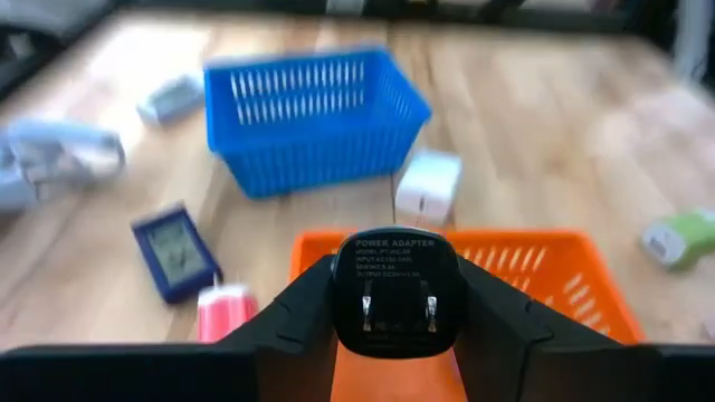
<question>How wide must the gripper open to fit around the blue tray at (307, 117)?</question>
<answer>My estimate is 15.1 centimetres.</answer>
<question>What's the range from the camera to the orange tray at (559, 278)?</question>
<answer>The camera is 18.7 centimetres from the orange tray at (559, 278).</answer>
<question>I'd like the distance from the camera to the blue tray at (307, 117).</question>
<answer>The depth is 33.8 centimetres.</answer>
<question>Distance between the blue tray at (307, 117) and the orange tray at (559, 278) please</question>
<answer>roughly 24.6 centimetres</answer>
